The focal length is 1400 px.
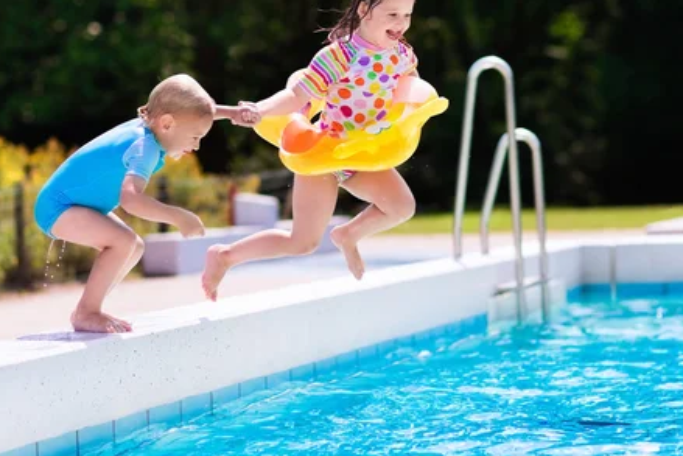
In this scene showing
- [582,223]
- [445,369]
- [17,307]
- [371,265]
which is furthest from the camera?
[582,223]

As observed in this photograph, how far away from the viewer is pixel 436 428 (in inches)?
223

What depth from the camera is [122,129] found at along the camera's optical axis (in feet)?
18.4

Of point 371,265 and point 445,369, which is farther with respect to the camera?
point 371,265

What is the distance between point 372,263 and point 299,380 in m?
5.28

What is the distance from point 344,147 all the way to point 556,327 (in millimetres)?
2883

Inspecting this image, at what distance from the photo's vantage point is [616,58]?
28305mm

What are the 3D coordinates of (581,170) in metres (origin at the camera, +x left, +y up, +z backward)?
(-4.68, 1.13, -27.47)

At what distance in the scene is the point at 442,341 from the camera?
27.5 feet

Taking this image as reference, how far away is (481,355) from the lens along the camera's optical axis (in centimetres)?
775

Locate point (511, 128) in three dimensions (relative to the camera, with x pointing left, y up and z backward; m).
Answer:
(-1.06, 0.62, -8.80)

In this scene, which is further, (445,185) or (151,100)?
(445,185)

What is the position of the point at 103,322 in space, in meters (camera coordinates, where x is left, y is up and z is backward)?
(0.96, -0.38, -5.65)

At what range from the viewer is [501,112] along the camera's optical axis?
2744 centimetres

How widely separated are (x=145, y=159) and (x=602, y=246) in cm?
606

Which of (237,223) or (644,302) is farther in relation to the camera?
(237,223)

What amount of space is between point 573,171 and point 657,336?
62.6 feet

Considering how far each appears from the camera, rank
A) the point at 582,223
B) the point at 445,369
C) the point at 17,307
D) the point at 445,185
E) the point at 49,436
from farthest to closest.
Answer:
the point at 445,185, the point at 582,223, the point at 17,307, the point at 445,369, the point at 49,436

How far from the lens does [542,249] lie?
31.5 ft

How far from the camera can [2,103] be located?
27.0m

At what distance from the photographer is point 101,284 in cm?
562

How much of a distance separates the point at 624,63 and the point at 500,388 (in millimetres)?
22778

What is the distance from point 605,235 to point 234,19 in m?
14.6
